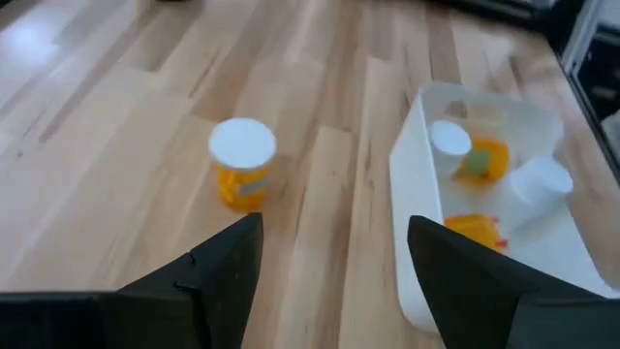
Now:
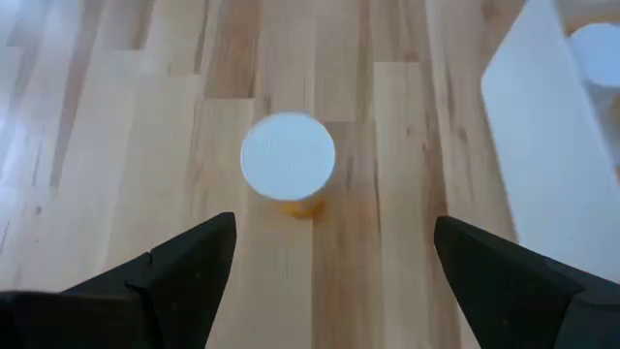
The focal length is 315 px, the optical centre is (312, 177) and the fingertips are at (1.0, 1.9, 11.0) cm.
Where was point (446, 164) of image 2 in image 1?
[355, 200]
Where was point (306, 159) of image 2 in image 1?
[256, 148]
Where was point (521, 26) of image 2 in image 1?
[410, 119]
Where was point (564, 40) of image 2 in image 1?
[424, 124]
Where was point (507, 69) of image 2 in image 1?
[402, 145]
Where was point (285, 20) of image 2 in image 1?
[266, 83]
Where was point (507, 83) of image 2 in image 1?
[401, 154]
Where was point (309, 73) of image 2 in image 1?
[272, 119]
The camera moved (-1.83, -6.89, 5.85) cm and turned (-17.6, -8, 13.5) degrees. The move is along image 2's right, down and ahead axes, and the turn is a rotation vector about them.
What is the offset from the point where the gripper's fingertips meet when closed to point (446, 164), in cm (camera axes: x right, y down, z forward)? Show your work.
Same point in image 1: (355, 200)
Lens distortion: small
Without the rotation = (355, 200) rotated by (17.6, 8, -13.5) degrees = (396, 85)
Shift in y = 85 − 164 = -79 px
Pixels from centre = 85 − 177 = -92 px
Depth = (focal length × move down − pixels from centre × move ahead) ÷ shift = (315 × (-6.89) − (-92) × 5.85) ÷ (-79) = (-2170.35 − (-538.2)) ÷ (-79) = -1632.15 ÷ (-79) = 20.7 cm
Right of the camera = (x − centre x) × depth ÷ focal length = (446 − 312) × 20.7 ÷ 315 = 8.8 cm
Down from the camera = (y − centre y) × depth ÷ focal length = (164 − 177) × 20.7 ÷ 315 = -0.9 cm
From the fingertips = (right, down, depth) − fingertips = (8.8, -0.9, 20.7) − (1.0, 1.9, 11.0) = (7.8, -2.8, 9.7) cm
Is that point where the fingertips would close? no
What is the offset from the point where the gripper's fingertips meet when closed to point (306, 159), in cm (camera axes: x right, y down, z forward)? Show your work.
Same point in image 1: (256, 148)
Lens distortion: small
Without the rotation = (256, 148) rotated by (17.6, 8, -13.5) degrees = (281, 56)
Shift in y = 56 − 159 = -103 px
Pixels from centre = 56 − 177 = -121 px
Depth = (focal length × move down − pixels from centre × move ahead) ÷ shift = (315 × (-6.89) − (-121) × 5.85) ÷ (-103) = (-2170.35 − (-707.85)) ÷ (-103) = -1462.5 ÷ (-103) = 14.2 cm
Right of the camera = (x − centre x) × depth ÷ focal length = (306 − 312) × 14.2 ÷ 315 = -0.3 cm
Down from the camera = (y − centre y) × depth ÷ focal length = (159 − 177) × 14.2 ÷ 315 = -0.8 cm
From the fingertips = (right, down, depth) − fingertips = (-0.3, -0.8, 14.2) − (1.0, 1.9, 11.0) = (-1.3, -2.7, 3.2) cm
Is that point where the fingertips would close? no
